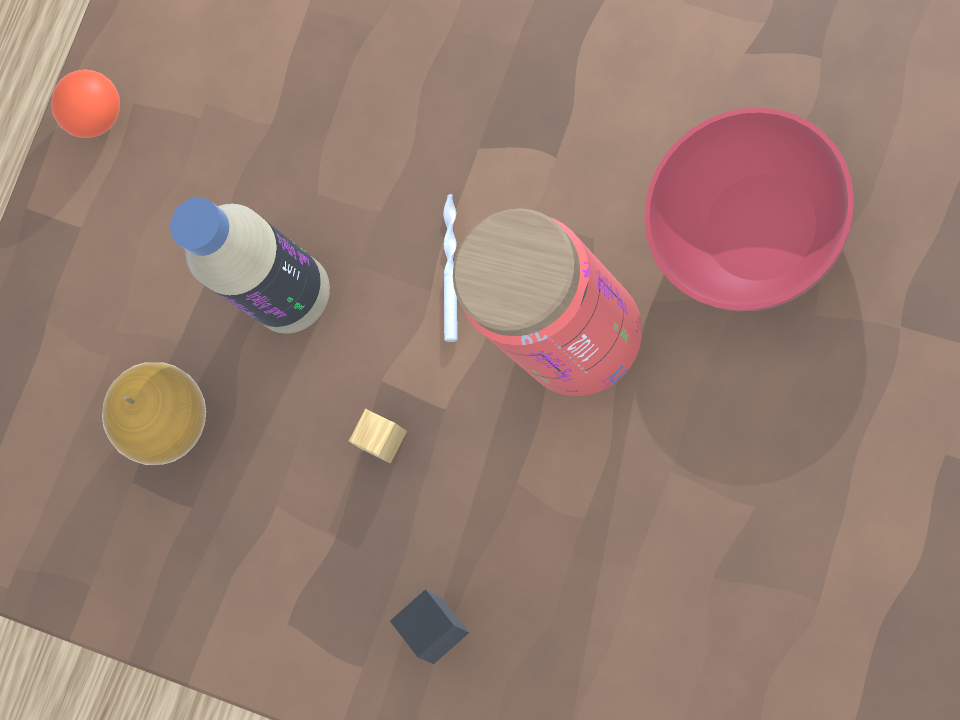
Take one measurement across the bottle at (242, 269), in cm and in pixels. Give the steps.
True size: about 5.0 cm
Edge pixels: (223, 297), (273, 226)
Apparent size = sqrt((273 - 223)^2 + (297 - 226)^2) = 87 px
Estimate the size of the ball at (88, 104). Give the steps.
True size: about 4.2 cm
Edge pixels: (51, 104), (119, 104)
Apparent size = 119 - 51 = 68 px
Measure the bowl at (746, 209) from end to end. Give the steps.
True size: about 11.5 cm
Edge pixels: (645, 209), (852, 209)
Apparent size = 852 - 645 = 207 px
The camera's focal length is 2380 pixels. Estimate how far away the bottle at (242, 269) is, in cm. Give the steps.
Distance = focal length * true size / apparent size = 2380 * 5.0 / 87 = 136.8 cm
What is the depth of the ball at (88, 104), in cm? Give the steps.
Distance = focal length * true size / apparent size = 2380 * 4.2 / 68 = 147.0 cm
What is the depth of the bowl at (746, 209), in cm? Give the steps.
Distance = focal length * true size / apparent size = 2380 * 11.5 / 207 = 132.2 cm
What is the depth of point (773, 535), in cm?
130.6
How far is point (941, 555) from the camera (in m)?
1.274
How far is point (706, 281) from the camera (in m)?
1.342
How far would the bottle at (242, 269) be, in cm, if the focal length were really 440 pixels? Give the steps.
Distance = focal length * true size / apparent size = 440 * 5.0 / 87 = 25.3 cm
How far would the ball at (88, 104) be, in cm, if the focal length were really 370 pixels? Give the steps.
Distance = focal length * true size / apparent size = 370 * 4.2 / 68 = 22.9 cm
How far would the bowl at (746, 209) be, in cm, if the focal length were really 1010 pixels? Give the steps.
Distance = focal length * true size / apparent size = 1010 * 11.5 / 207 = 56.1 cm
